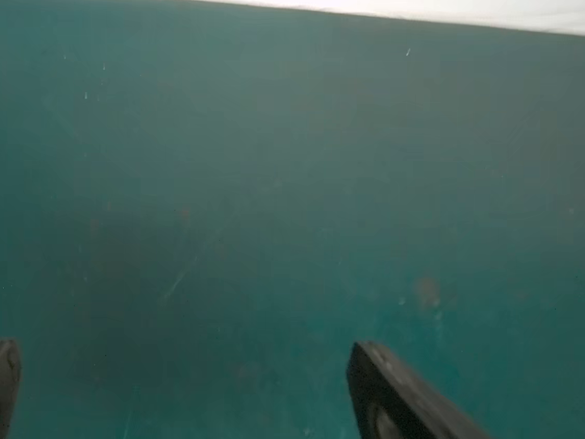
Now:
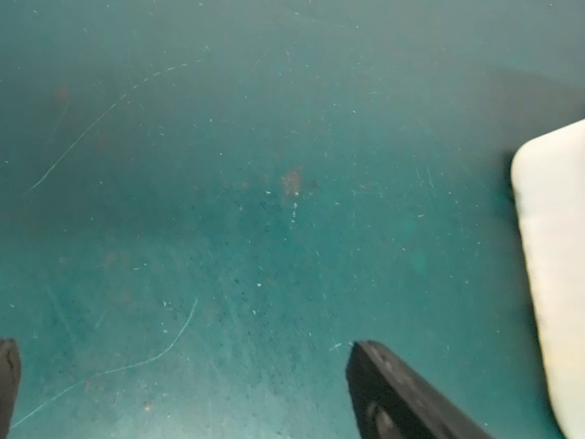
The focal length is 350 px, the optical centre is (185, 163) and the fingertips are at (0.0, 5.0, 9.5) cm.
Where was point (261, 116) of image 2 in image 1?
[375, 222]
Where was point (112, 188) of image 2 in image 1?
[236, 297]
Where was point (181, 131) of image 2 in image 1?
[296, 240]
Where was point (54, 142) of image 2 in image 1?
[179, 255]
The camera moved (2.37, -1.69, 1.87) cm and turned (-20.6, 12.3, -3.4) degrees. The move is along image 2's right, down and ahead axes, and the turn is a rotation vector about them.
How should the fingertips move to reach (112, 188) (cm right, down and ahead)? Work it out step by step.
Match in image 1: (236, 297)
Lens distortion: small
Without the rotation = (236, 297) rotated by (20.6, -12.3, 3.4) degrees = (155, 165)
Disparity in x = 155 - 112 = 43 px
Pixels from centre = 155 - 185 = -30 px
Depth = (focal length × move right - pixels from centre × move ahead) / disparity = (350 × 2.37 - (-30) × 1.87) / 43 = (829.5 - (-56.1)) / 43 = 885.6 / 43 = 20.6 cm
Right of the camera = (x - centre x) × depth / focal length = (112 - 185) × 20.6 / 350 = -4.3 cm
Down from the camera = (y - centre y) × depth / focal length = (188 - 163) × 20.6 / 350 = 1.5 cm
From the fingertips = (right, down, depth) - fingertips = (-4.3, 1.5, 20.6) - (0.0, 5.0, 9.5) = (-4.3, -3.5, 11.1) cm
Between the fingers? no
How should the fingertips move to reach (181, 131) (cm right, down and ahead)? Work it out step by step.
Match in image 1: (296, 240)
Lens distortion: small
Without the rotation = (296, 240) rotated by (20.6, -12.3, 3.4) degrees = (215, 116)
Disparity in x = 215 - 181 = 34 px
Pixels from centre = 215 - 185 = 30 px
Depth = (focal length × move right - pixels from centre × move ahead) / disparity = (350 × 2.37 - 30 × 1.87) / 34 = (829.5 - 56.1) / 34 = 773.4 / 34 = 22.7 cm
Right of the camera = (x - centre x) × depth / focal length = (181 - 185) × 22.7 / 350 = -0.3 cm
Down from the camera = (y - centre y) × depth / focal length = (131 - 163) × 22.7 / 350 = -2.1 cm
From the fingertips = (right, down, depth) - fingertips = (-0.3, -2.1, 22.7) - (0.0, 5.0, 9.5) = (-0.3, -7.1, 13.2) cm
Between the fingers? no
